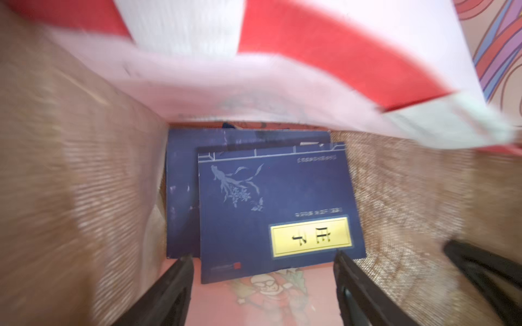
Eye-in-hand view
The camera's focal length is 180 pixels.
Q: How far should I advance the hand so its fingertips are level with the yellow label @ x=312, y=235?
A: 3.5 in more.
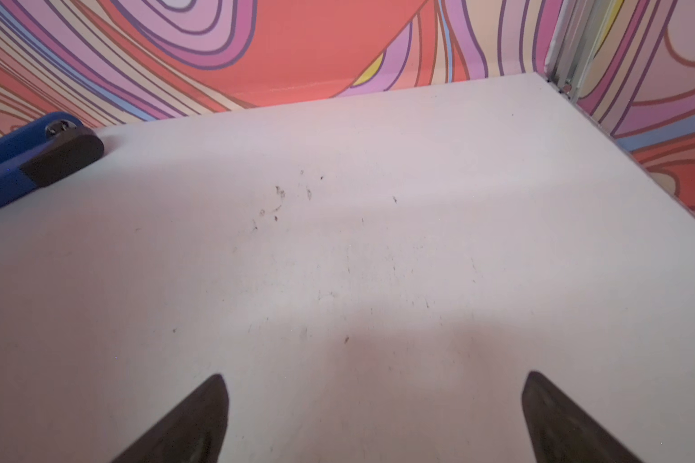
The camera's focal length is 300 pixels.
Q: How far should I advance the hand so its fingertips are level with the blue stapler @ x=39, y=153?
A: 8.7 in more.
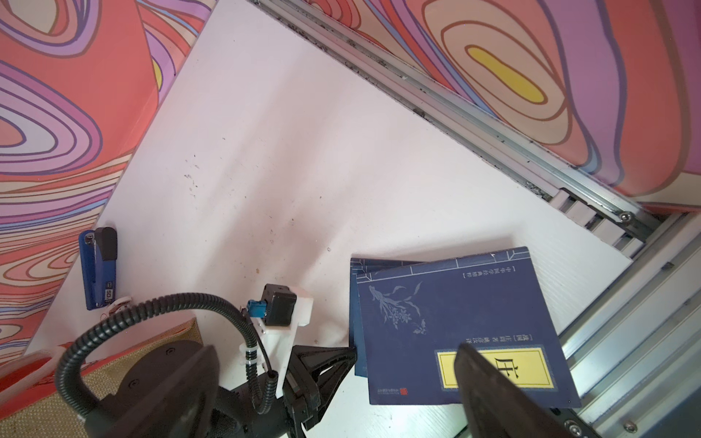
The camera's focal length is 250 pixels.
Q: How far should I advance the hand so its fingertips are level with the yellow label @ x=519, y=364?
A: 3.6 in more.
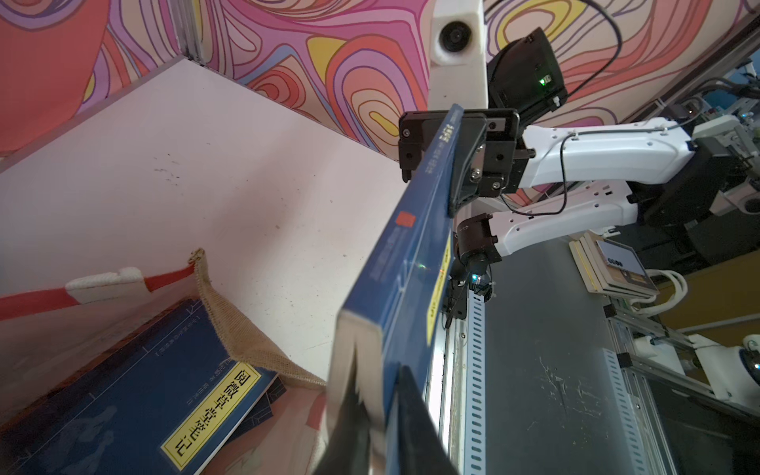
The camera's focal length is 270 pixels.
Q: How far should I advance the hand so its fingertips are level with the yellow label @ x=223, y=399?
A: 4.3 in more.
